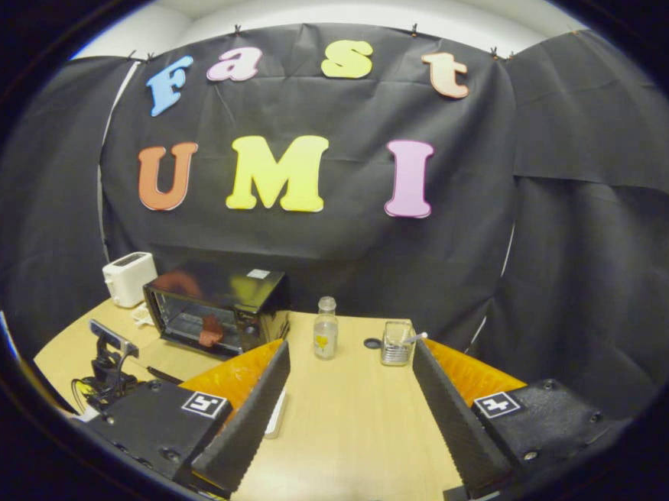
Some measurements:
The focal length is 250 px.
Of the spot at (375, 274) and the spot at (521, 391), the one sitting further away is the spot at (375, 274).
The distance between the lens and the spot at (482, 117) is 66.1 cm.
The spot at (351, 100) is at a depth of 70.8 cm.
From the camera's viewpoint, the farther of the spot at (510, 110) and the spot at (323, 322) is the spot at (510, 110).
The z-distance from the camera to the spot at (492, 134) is 67.1 cm.
